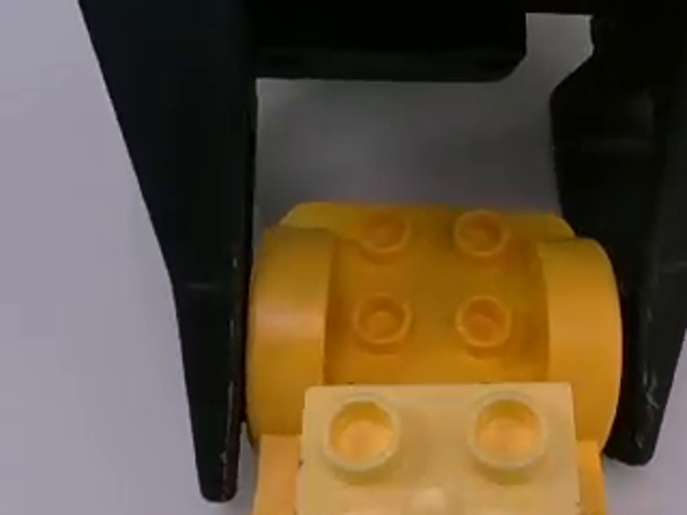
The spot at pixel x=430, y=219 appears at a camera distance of 13.4 cm.
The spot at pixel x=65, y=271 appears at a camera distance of 16.6 cm.
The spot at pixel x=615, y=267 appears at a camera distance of 13.3 cm.
